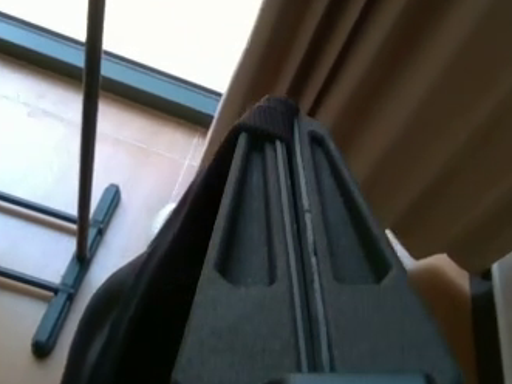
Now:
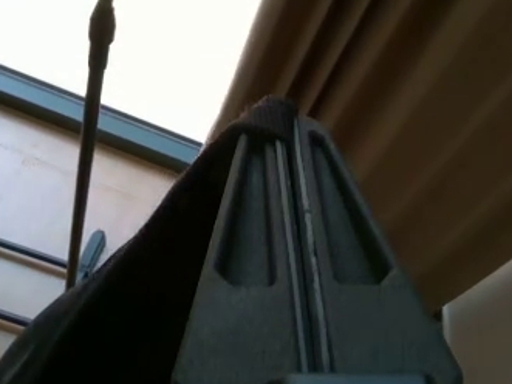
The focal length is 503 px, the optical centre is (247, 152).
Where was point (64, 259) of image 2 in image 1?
[73, 214]
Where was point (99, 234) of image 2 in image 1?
[113, 188]
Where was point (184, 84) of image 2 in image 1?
[201, 27]
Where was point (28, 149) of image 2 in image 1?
[34, 100]
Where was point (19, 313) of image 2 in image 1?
[27, 272]
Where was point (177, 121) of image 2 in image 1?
[193, 71]
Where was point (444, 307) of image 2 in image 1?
[494, 265]
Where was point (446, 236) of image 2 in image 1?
[496, 184]
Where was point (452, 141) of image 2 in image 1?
[510, 69]
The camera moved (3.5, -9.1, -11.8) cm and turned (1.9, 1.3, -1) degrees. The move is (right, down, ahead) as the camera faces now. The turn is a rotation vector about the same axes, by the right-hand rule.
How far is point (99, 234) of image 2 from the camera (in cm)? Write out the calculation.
In image 1: (113, 188)
Lens distortion: small
With the camera's turn undone = (113, 188) rotated by (-1.9, -1.3, 1) degrees = (100, 203)
Disparity in y = 203 - 234 = -31 px
Pixels from centre = 203 - 152 = 51 px
Depth = (focal length * move down - pixels from centre * move ahead) / disparity = (503 * (-9.1) - 51 * (-11.8)) / (-31) = (-4577.3 - (-601.8)) / (-31) = -3975.5 / (-31) = 128.2 cm
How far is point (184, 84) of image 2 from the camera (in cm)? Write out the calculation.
In image 1: (201, 27)
Lens distortion: small
With the camera's turn undone = (201, 27) rotated by (-1.9, -1.3, 1) degrees = (192, 43)
Disparity in y = 43 - 84 = -41 px
Pixels from centre = 43 - 152 = -109 px
Depth = (focal length * move down - pixels from centre * move ahead) / disparity = (503 * (-9.1) - (-109) * (-11.8)) / (-41) = (-4577.3 - 1286.2) / (-41) = -5863.5 / (-41) = 143.0 cm
